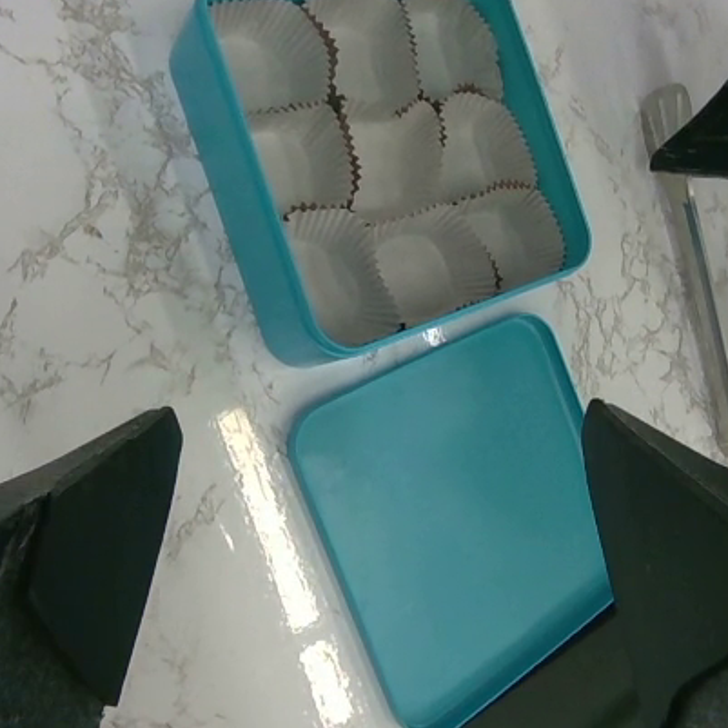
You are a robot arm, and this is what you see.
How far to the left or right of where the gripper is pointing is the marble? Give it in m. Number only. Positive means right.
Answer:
-0.159
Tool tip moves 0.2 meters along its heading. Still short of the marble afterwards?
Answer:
nope
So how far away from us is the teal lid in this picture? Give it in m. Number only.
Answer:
0.401
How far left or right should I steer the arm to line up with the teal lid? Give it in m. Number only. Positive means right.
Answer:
0.033
